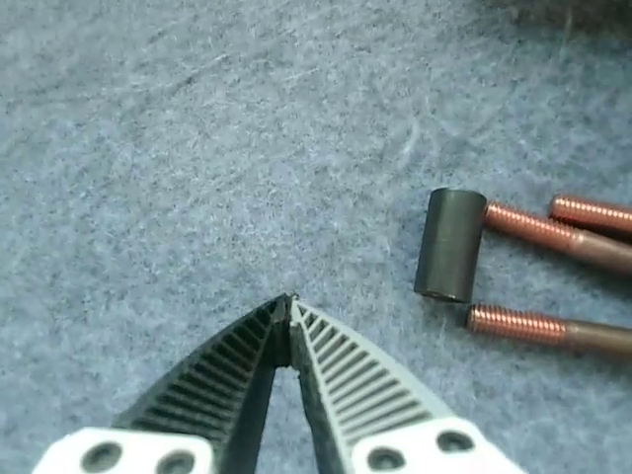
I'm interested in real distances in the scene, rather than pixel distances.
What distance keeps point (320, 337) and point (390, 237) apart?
2.26 inches

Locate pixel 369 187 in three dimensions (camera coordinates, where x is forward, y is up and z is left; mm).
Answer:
(159, 18, -19)

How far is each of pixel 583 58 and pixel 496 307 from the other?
0.093m

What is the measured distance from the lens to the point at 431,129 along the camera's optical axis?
15.9cm

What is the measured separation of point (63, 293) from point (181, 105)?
0.086m

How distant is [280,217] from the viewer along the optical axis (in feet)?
0.534

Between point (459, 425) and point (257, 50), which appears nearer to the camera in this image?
point (459, 425)

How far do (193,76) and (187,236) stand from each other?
6.6 cm

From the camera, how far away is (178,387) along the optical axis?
0.091 meters

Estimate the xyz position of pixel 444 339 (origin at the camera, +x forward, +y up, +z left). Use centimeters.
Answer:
(14.5, -3.3, -4.2)

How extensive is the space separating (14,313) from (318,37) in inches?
6.31

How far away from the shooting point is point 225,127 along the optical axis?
0.174 m

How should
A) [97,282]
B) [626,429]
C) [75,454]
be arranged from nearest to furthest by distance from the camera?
[75,454] → [626,429] → [97,282]

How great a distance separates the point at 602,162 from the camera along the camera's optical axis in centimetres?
14.7

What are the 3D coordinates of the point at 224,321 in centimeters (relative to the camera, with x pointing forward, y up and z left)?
(15.9, -3.0, 3.2)

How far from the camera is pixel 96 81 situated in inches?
7.44

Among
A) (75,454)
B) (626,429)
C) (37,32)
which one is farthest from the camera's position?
(37,32)

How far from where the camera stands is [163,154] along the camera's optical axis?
176mm

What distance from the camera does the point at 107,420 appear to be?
0.522 ft

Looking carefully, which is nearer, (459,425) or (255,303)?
(459,425)

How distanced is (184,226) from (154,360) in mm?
50

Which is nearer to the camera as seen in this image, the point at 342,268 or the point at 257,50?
the point at 342,268

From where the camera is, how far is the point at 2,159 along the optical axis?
19.0 centimetres
